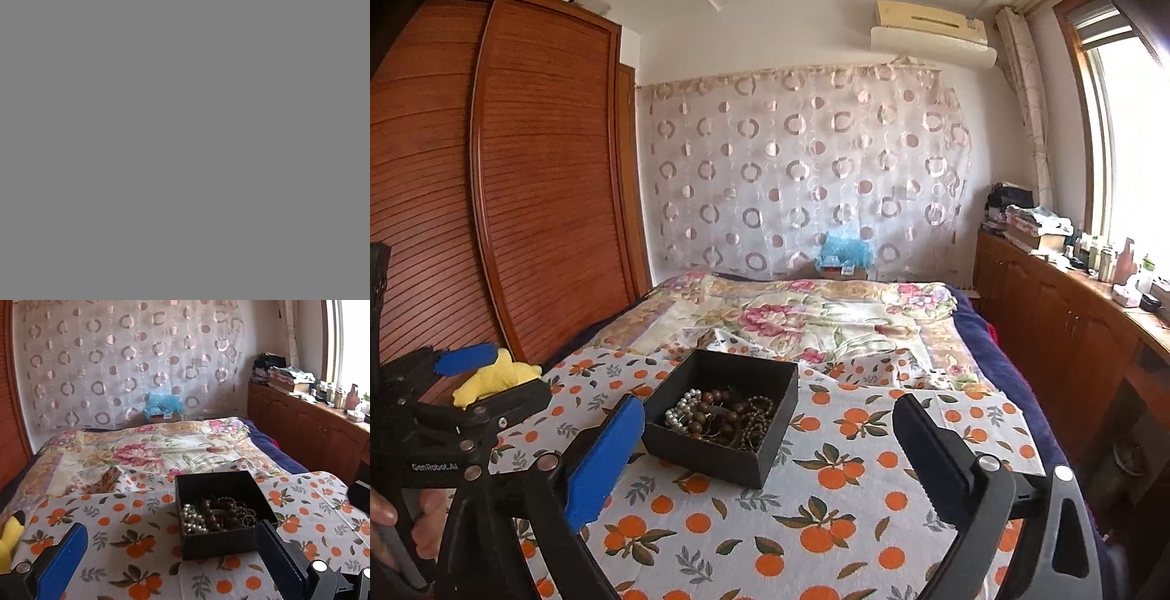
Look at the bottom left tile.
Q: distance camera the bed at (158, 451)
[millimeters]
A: 1163 millimeters
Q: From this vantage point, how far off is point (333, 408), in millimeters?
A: 1324 millimeters
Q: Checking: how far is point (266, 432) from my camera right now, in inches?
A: 80.6 inches
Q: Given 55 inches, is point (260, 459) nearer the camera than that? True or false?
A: true
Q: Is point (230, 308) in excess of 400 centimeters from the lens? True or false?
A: false
